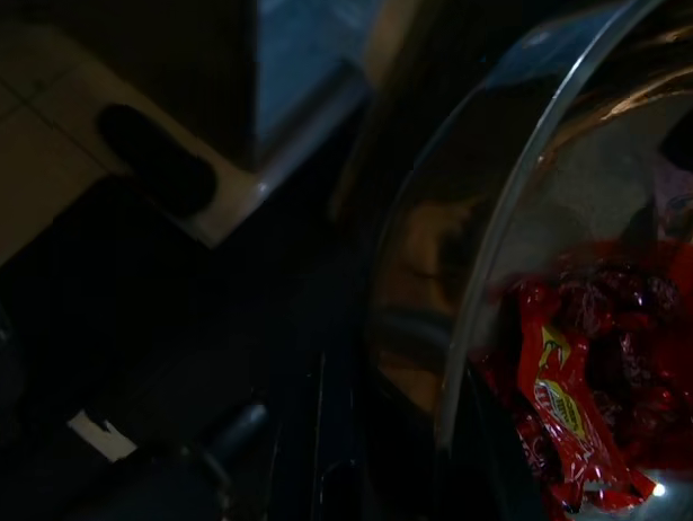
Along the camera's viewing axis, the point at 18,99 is 28.4 inches out.
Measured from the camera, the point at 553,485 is 5.4 inches away.
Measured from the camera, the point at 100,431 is 23.5 inches away.
